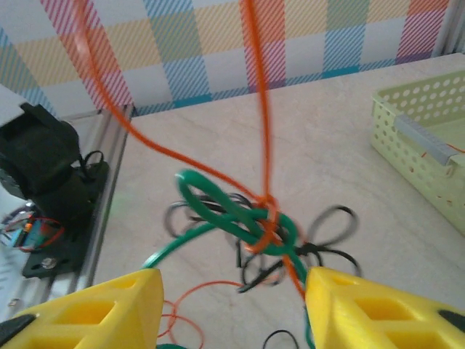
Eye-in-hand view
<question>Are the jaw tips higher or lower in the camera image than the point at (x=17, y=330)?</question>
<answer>Higher.</answer>
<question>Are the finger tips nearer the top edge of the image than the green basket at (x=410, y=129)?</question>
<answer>No.</answer>
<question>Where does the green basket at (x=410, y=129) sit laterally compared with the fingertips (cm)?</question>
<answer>Right: 19.4 centimetres.</answer>
